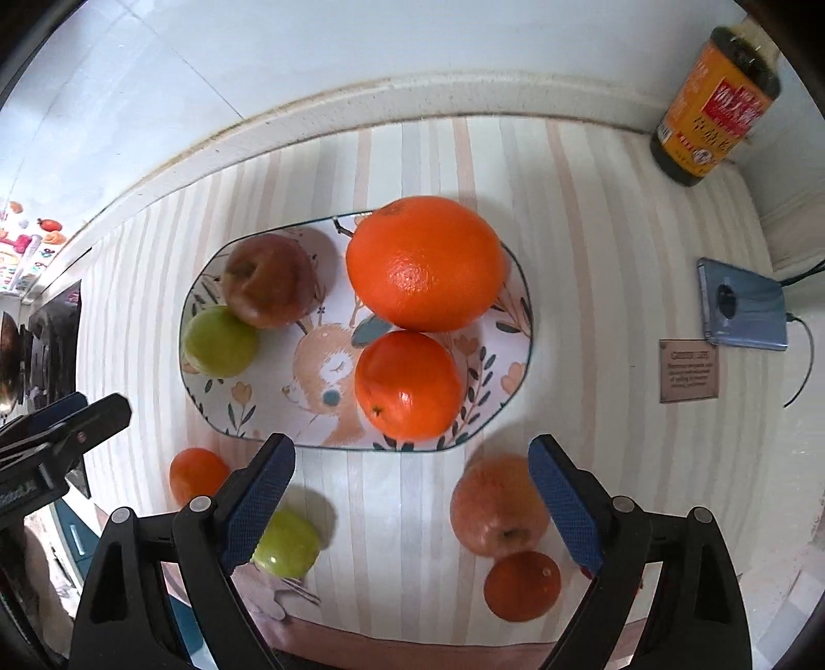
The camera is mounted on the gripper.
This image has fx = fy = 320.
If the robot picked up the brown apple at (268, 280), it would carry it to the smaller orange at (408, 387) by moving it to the right in the frame.
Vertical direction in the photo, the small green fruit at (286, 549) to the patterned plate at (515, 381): up.
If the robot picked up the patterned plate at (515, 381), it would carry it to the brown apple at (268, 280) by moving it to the left in the frame.
